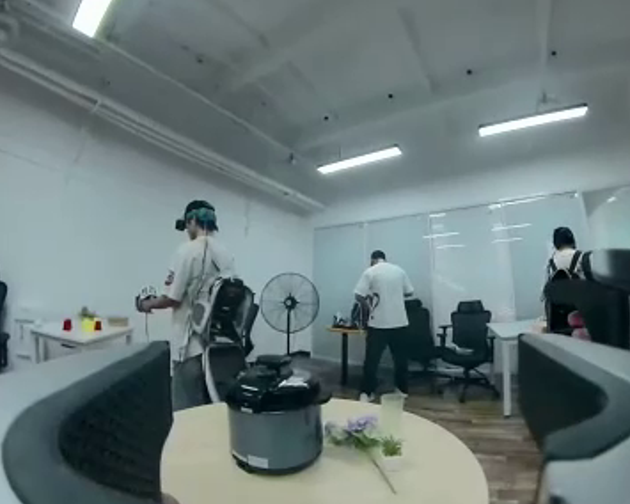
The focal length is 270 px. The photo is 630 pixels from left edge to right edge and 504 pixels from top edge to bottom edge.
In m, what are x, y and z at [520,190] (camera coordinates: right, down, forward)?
(3.005, -0.848, 3.141)

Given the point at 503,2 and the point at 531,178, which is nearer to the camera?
the point at 503,2

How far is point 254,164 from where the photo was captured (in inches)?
171.37

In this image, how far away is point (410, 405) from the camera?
8.542 ft

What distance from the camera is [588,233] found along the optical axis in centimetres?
249.1

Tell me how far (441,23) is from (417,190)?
2.59 m

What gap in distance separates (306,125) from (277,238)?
203.4cm

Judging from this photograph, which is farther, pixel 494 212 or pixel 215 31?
pixel 494 212

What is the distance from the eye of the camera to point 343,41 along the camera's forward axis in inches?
98.32

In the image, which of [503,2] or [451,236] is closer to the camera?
[503,2]

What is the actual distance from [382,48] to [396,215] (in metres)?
2.62

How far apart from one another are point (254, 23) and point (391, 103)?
6.905 ft

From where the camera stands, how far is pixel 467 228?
142.52 inches

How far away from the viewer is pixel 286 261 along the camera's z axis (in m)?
4.92

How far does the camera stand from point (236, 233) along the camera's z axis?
4.12 meters

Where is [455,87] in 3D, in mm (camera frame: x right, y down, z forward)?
(1804, -2160, 2797)

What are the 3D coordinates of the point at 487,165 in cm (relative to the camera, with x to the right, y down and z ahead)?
(265.8, -131.1, 346.4)

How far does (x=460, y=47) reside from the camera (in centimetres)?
228.3

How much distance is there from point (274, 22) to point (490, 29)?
8.010 feet

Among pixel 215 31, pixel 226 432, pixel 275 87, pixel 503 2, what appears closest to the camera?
pixel 226 432

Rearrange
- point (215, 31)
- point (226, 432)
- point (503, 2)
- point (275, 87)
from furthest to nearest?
point (275, 87) → point (215, 31) → point (503, 2) → point (226, 432)

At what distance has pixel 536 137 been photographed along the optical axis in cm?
296.2

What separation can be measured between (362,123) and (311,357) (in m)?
4.20
